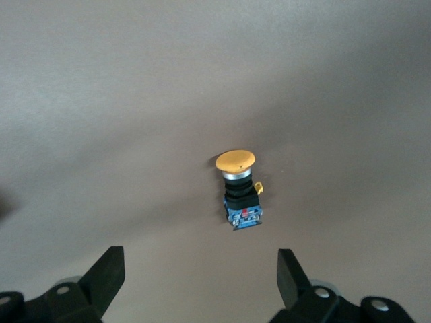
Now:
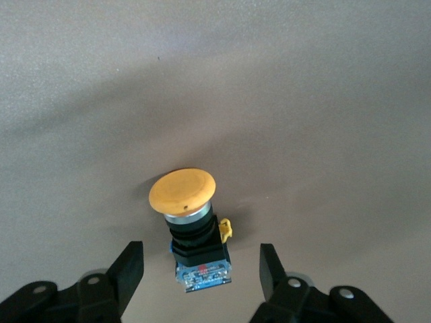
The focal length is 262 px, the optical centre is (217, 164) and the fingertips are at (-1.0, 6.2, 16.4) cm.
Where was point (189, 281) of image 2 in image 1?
[236, 221]
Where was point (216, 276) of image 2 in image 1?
[252, 218]
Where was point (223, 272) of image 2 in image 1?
[257, 216]
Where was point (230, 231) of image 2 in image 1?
[262, 188]
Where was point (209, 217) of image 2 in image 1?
[250, 178]
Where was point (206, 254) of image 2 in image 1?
[248, 201]
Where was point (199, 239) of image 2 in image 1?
[243, 190]
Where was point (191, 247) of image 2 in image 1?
[239, 196]
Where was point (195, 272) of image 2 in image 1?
[240, 214]
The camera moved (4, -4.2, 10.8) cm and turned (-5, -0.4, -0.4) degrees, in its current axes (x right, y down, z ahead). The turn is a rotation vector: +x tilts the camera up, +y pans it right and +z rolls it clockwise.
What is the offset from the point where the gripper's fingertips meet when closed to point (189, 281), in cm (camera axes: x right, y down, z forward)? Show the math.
Same point in image 1: (236, 221)
Lens distortion: small
Corrected for the turn = (236, 221) rotated by (5, 0.4, 0.4) degrees = (237, 198)
Shift in y = 198 - 281 = -83 px
Pixels from centre = 198 - 164 = 34 px
Depth = (focal length × move down - pixels from centre × move ahead) / shift = (262 × (-4.2) - 34 × 10.8) / (-83) = (-1100.4 - 367.2) / (-83) = -1467.6 / (-83) = 17.7 cm
Right of the camera = (x - centre x) × depth / focal length = (189 - 217) × 17.7 / 262 = -1.9 cm
Down from the camera = (y - centre y) × depth / focal length = (281 - 164) × 17.7 / 262 = 7.9 cm
Offset = (right, down, depth) - fingertips = (-1.9, 7.9, 17.7) - (-1.0, 6.2, 16.4) = (-0.9, 1.7, 1.3) cm
Between the fingers? no
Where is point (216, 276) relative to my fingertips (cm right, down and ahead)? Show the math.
Same point in image 1: (252, 218)
Lens distortion: small
Corrected for the turn = (252, 218) rotated by (5, 0.4, 0.4) degrees = (253, 195)
Shift in y = 195 - 276 = -81 px
Pixels from centre = 195 - 164 = 31 px
Depth = (focal length × move down - pixels from centre × move ahead) / shift = (262 × (-4.2) - 31 × 10.8) / (-81) = (-1100.4 - 334.8) / (-81) = -1435.2 / (-81) = 17.7 cm
Right of the camera = (x - centre x) × depth / focal length = (216 - 217) × 17.7 / 262 = -0.1 cm
Down from the camera = (y - centre y) × depth / focal length = (276 - 164) × 17.7 / 262 = 7.6 cm
Offset = (right, down, depth) - fingertips = (-0.1, 7.6, 17.7) - (-1.0, 6.2, 16.4) = (0.9, 1.4, 1.3) cm
Between the fingers? maybe
